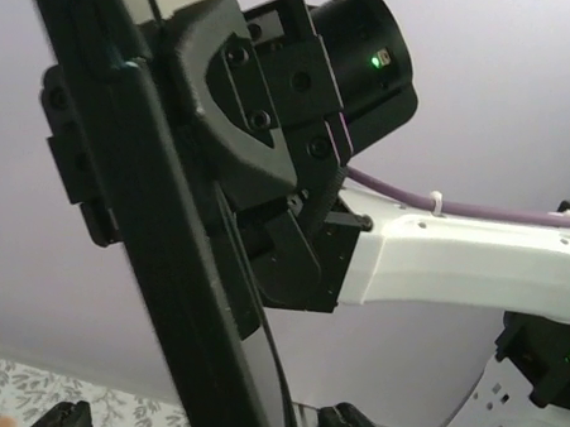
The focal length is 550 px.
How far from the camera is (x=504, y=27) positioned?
2.109 ft

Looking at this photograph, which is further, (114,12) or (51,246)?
(51,246)

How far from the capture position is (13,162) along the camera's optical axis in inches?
24.35

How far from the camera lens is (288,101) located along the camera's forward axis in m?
0.196

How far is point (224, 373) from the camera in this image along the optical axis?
82 millimetres

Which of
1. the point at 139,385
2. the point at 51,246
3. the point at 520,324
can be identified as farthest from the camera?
the point at 139,385

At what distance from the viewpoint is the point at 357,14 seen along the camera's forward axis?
0.258m

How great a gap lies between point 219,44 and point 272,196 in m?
0.047

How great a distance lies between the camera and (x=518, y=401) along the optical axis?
421mm

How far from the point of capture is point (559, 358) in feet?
1.308

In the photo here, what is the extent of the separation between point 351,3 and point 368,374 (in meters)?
0.669

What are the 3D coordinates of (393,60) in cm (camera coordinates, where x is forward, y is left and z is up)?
(26.1, -4.7, 6.9)

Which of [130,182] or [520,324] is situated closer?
[130,182]

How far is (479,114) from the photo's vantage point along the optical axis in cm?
67.9

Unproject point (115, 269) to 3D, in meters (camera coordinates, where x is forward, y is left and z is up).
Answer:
(0.698, 0.225, -0.074)

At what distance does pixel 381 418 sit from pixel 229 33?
2.709ft

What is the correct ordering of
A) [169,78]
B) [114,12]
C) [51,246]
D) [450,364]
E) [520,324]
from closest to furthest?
[114,12], [169,78], [520,324], [51,246], [450,364]

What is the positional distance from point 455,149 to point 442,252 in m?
0.395

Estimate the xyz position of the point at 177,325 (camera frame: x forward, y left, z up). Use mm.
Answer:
(80, 16, -17)

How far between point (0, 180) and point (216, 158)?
1.976ft

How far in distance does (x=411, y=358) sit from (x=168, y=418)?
36.5 cm

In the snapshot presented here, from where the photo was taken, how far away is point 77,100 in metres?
0.074

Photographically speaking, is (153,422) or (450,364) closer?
(153,422)
